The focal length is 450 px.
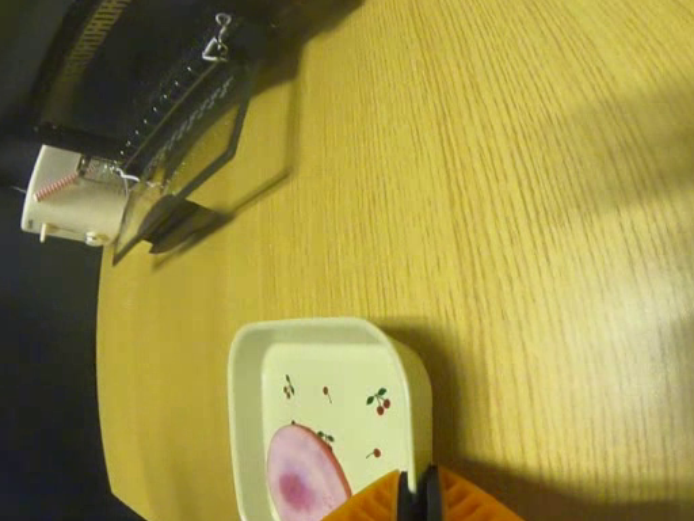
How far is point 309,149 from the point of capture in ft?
0.825

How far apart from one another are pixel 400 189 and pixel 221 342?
178 millimetres

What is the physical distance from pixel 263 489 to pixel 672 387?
204 millimetres

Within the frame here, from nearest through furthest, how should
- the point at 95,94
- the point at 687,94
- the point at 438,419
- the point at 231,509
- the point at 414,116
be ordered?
the point at 687,94 < the point at 438,419 < the point at 414,116 < the point at 231,509 < the point at 95,94

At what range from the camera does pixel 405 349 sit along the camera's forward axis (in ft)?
0.465

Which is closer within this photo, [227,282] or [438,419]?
[438,419]

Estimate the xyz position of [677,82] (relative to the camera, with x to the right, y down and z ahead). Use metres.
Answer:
(0.110, -0.075, 0.107)

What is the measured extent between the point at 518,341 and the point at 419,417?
0.044 meters

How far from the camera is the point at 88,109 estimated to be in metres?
0.365

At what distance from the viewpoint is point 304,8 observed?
10.48 inches

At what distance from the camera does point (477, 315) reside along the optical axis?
150 mm

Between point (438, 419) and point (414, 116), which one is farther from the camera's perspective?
point (414, 116)

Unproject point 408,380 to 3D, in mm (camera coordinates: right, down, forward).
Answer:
(19, 43, 133)

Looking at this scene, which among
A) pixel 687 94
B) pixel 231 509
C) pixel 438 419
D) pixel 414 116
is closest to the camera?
pixel 687 94

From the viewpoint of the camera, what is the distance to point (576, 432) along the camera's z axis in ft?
0.372

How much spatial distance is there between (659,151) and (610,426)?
102 mm

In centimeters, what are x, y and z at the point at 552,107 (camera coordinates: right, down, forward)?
(7.5, -6.8, 14.2)

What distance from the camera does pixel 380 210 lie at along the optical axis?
0.197 meters

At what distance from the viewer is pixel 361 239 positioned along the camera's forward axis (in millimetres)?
202

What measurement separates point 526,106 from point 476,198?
0.048 meters

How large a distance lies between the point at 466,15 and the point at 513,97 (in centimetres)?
7.3

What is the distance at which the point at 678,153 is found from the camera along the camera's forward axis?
106 millimetres

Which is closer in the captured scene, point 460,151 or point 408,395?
point 408,395
